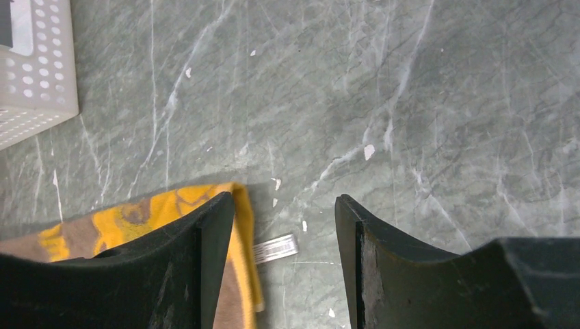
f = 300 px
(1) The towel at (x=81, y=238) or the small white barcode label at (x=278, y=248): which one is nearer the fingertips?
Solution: The small white barcode label
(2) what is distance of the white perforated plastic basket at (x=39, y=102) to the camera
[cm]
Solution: Approx. 33.0 cm
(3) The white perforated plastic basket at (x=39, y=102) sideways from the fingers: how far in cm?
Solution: 28.3 cm left
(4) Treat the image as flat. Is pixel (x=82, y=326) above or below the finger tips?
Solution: Below
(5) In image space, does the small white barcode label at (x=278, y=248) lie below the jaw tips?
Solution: Yes
